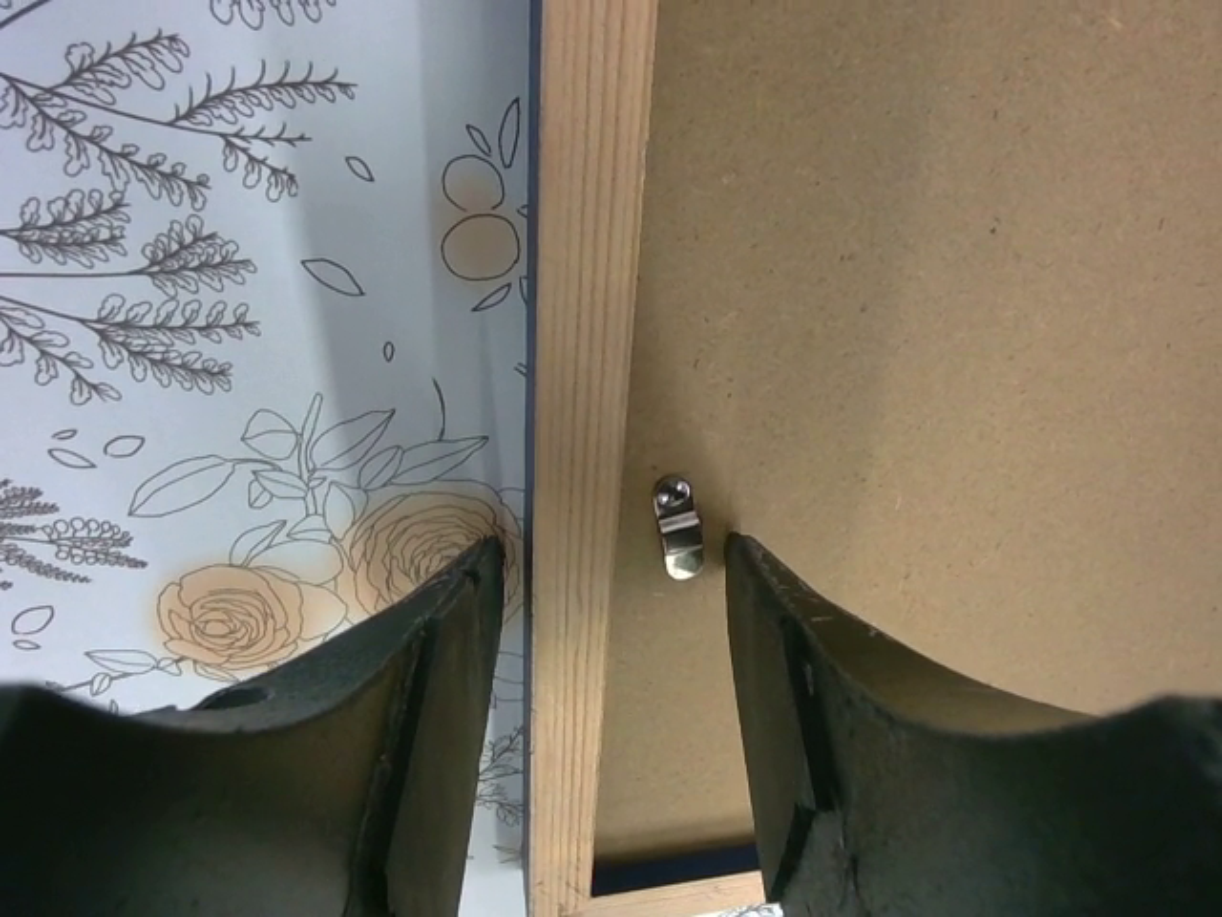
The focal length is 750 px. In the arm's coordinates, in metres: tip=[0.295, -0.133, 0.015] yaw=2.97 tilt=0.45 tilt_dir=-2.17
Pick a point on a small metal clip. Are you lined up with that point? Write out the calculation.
Small metal clip: pixel (680, 530)
Where the gripper would land: (611, 556)
Error right in the picture ≈ 0.013 m
Error up in the picture ≈ 0.005 m
Picture right, in the arm's axes = (cos(yaw), sin(yaw)) = (cos(2.97), sin(2.97)) = (-0.985, 0.171)
Picture up, in the arm's axes = (-sin(yaw), cos(yaw)) = (-0.171, -0.985)
Move = error right × picture right + error up × picture up = 0.013 × (-0.985, 0.171) + 0.005 × (-0.171, -0.985) = (-0.014, -0.003) m
Goal = tip + move = (0.295, -0.133) + (-0.014, -0.003) = (0.281, -0.136) m
Length of the move = √((-0.014)² + (-0.003)²) = 0.014 m
Lined up (within 0.02 m)? 0.014 < 0.02, so yes
